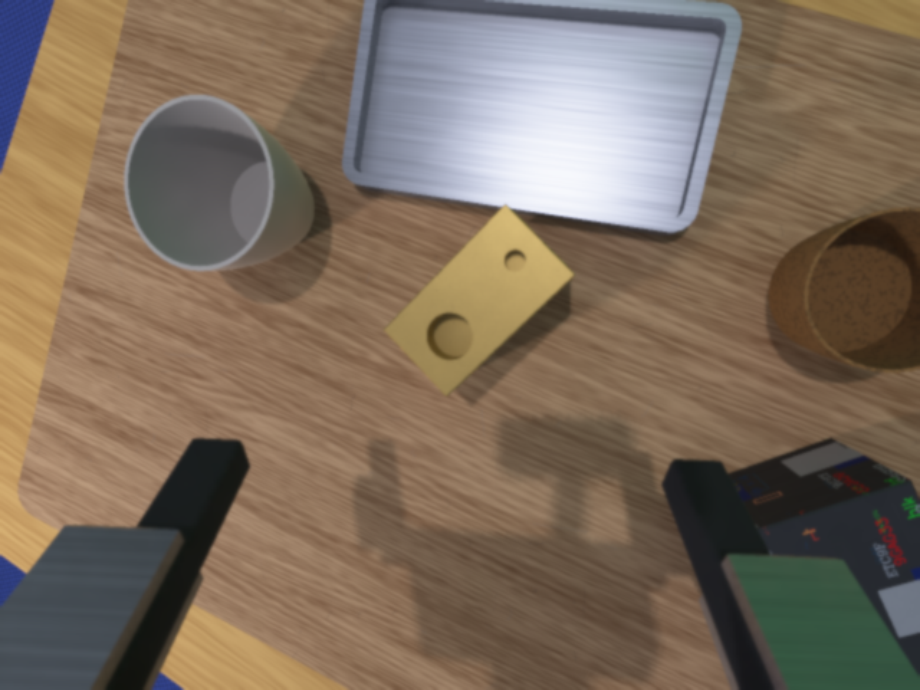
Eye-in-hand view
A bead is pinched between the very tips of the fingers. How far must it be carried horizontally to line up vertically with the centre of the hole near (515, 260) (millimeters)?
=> 57
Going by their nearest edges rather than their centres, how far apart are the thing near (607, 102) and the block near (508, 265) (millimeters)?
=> 6
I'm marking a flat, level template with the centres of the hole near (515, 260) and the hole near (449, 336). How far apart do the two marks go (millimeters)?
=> 37
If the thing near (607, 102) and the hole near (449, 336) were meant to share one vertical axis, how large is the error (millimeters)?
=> 104
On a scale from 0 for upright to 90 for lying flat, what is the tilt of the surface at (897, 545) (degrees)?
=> 90
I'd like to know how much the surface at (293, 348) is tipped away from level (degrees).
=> 0
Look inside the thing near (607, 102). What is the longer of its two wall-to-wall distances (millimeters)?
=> 154
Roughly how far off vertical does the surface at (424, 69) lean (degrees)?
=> 90
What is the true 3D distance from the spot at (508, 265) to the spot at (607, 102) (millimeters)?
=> 99
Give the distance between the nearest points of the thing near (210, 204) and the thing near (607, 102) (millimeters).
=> 19
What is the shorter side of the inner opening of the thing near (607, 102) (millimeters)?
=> 81
